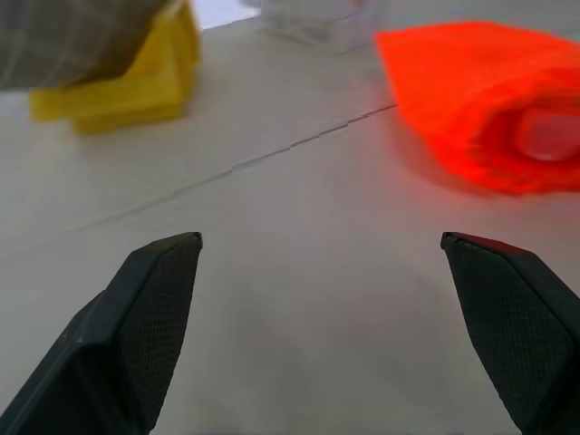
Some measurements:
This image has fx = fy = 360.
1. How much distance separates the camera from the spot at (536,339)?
6.5cm
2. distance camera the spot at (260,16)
48.2cm
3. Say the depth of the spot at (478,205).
17.8cm
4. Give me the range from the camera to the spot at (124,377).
6.0cm
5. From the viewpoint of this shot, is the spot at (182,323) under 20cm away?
yes
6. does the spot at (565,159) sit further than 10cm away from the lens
yes
